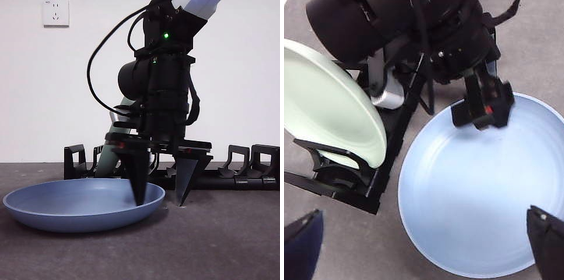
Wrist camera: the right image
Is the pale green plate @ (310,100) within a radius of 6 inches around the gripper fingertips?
No.
